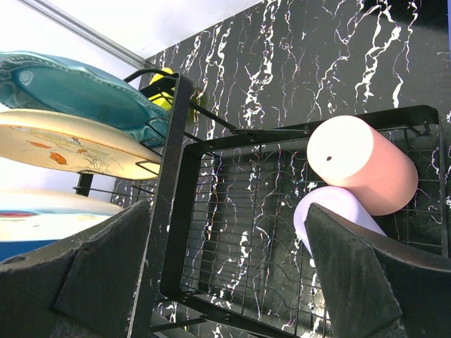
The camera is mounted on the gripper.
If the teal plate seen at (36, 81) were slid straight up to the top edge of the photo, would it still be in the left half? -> yes
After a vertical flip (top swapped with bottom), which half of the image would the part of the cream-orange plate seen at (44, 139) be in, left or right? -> left
